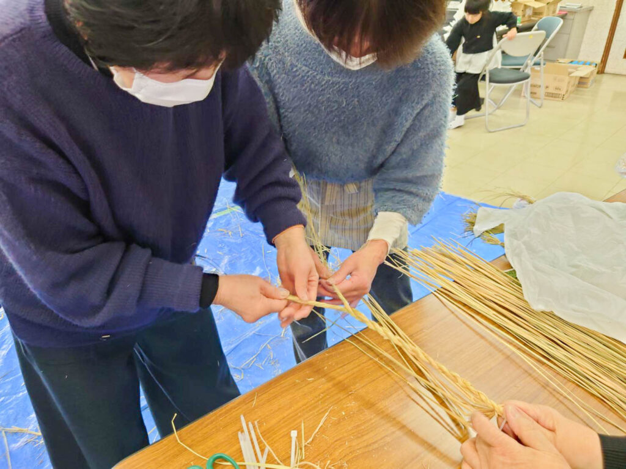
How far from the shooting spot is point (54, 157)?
2.26 feet

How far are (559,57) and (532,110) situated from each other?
8.35 ft

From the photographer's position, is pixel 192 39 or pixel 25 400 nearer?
pixel 192 39

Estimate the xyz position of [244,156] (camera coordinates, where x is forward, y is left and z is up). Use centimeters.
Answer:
(110, 17, 20)

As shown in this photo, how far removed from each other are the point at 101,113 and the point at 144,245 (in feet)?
0.96

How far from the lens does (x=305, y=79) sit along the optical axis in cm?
114

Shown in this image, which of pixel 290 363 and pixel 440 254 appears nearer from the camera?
pixel 440 254

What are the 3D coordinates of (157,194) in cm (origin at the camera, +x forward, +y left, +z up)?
(88, 31, 8)

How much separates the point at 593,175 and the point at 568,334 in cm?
328

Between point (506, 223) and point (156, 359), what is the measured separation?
107 centimetres

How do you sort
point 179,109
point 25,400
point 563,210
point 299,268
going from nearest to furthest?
point 179,109
point 299,268
point 563,210
point 25,400

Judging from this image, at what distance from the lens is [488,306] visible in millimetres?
1083

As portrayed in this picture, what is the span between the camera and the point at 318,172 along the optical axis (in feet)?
4.39

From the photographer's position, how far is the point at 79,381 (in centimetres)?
93

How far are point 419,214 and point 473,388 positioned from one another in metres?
0.59

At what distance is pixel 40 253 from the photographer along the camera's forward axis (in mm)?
715

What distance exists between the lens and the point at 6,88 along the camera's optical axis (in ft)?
2.09

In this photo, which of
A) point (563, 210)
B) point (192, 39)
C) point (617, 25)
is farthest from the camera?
point (617, 25)

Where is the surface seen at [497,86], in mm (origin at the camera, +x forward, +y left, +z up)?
(6266, -2647, 2122)

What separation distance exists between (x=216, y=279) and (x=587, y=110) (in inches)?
228

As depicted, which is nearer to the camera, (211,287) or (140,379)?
(211,287)

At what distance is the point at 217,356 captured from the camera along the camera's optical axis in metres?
1.20

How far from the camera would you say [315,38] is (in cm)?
104
